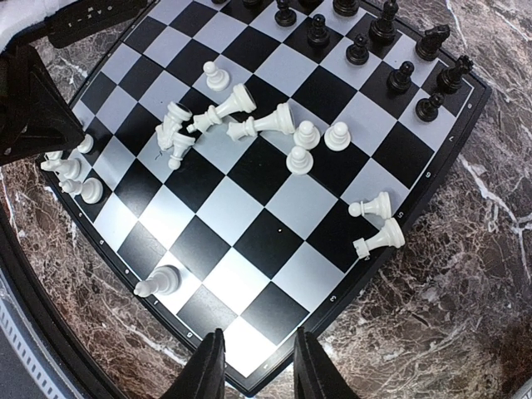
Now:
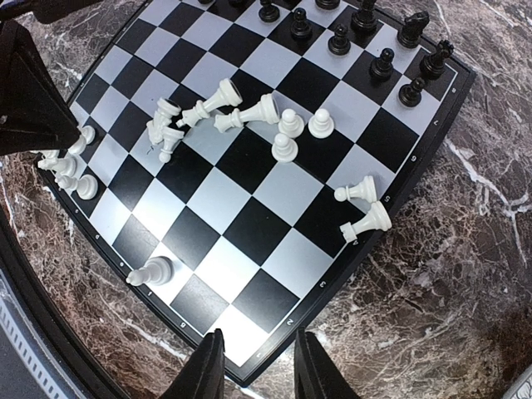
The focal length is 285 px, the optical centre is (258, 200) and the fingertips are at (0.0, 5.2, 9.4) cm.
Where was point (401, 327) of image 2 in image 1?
[407, 341]
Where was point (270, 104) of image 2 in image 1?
[287, 114]
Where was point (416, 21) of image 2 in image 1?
[437, 34]
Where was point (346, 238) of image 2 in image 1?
[359, 254]
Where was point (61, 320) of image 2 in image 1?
[61, 323]
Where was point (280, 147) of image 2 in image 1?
[296, 160]
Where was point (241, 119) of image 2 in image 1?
[255, 128]
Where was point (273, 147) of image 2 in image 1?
[288, 159]
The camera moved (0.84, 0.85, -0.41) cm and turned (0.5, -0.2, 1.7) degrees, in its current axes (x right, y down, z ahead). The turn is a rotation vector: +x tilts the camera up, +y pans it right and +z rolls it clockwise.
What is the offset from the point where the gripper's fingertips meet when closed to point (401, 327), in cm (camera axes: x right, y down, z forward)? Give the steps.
Match in image 1: (407, 341)
Lens distortion: too large to triangulate
Depth ≈ 16.6 cm
Right of the camera ≈ 9.9 cm
Down from the camera ≈ 8.8 cm
Offset = (right, down, depth) − fingertips = (9.9, 8.8, 16.6) − (0.0, 5.2, 9.4) = (9.9, 3.6, 7.2) cm
Would closing now pinch that exact spot? no
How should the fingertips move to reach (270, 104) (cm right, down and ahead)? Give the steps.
Match in image 1: (287, 114)
Lens distortion: small
Without the rotation = (287, 114) rotated by (-0.5, 0.2, -1.7) degrees = (285, 116)
Shift in x = 285 − 270 = 15 px
Pixels from centre = 285 − 258 = 27 px
Depth = (focal length × move right − pixels from centre × move ahead) ÷ shift = (285 × 0.84 − 27 × (-0.41)) ÷ 15 = (239.4 − (-11.07)) ÷ 15 = 250.47 ÷ 15 = 16.7 cm
Right of the camera ≈ 0.8 cm
Down from the camera ≈ -5.8 cm
Offset = (right, down, depth) − fingertips = (0.8, -5.8, 16.7) − (0.0, 5.2, 9.4) = (0.8, -11.0, 7.3) cm
Would closing now pinch that exact spot? no
